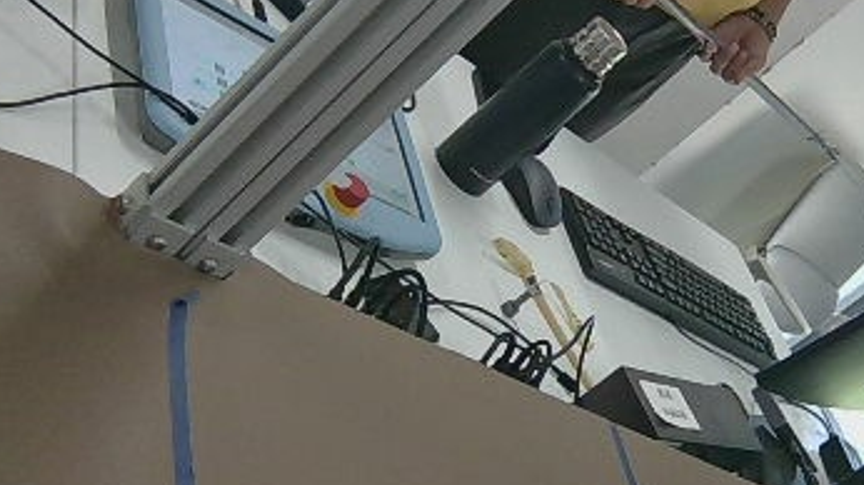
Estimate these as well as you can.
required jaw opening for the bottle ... 2.6in
